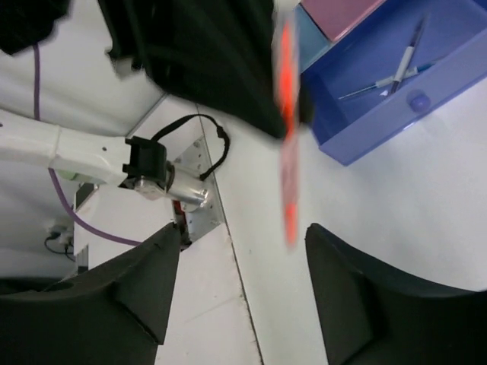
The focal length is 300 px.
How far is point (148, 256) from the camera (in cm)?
10.0
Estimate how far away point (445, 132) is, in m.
0.332
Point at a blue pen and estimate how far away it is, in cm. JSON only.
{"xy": [376, 85], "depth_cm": 39.6}
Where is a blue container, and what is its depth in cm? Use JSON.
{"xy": [351, 127], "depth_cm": 32.9}
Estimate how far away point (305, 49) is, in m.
0.358
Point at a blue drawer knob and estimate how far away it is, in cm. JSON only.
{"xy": [418, 100], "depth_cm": 31.7}
